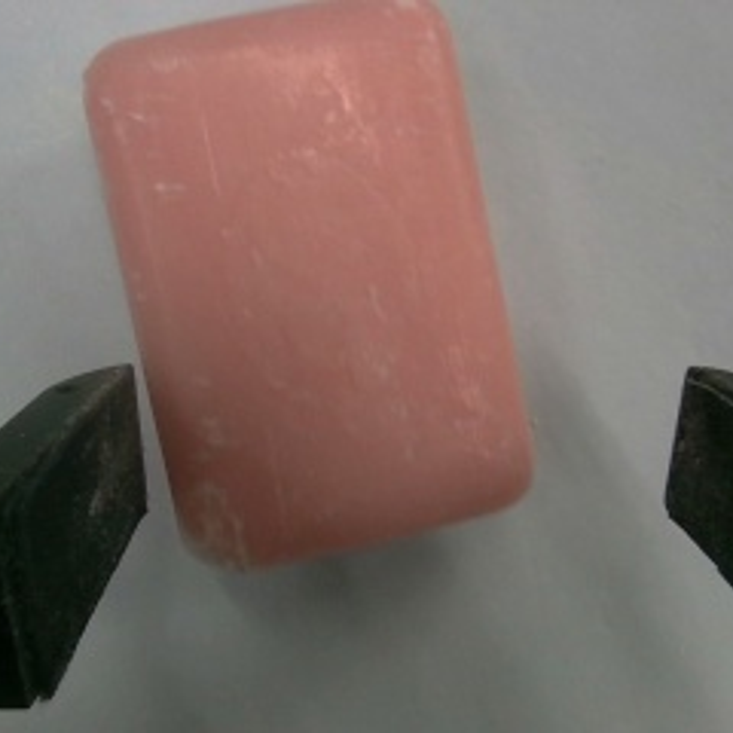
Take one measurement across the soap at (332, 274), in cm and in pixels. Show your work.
Actual size: about 5.0 cm
Endpoints: (131, 315), (490, 243)
Size in the image = sqrt((490 - 131)^2 + (315 - 243)^2) = 366 px
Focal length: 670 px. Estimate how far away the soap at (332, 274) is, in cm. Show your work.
Distance = focal length * actual size / size in the image = 670 * 5.0 / 366 = 9.2 cm
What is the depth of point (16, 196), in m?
0.113
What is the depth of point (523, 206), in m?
0.118
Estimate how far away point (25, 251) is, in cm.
11.3
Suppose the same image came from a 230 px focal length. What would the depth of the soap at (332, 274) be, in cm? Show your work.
Distance = focal length * actual size / size in the image = 230 * 5.0 / 366 = 3.1 cm
